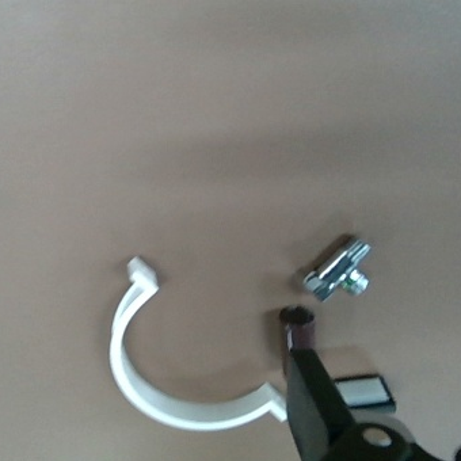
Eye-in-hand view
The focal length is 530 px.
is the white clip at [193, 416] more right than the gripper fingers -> yes
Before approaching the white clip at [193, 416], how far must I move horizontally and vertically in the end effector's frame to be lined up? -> The gripper should go 3.4 cm to the right and 17.7 cm down.
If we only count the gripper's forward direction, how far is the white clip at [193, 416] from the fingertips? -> 29.1 cm in the pointing direction.
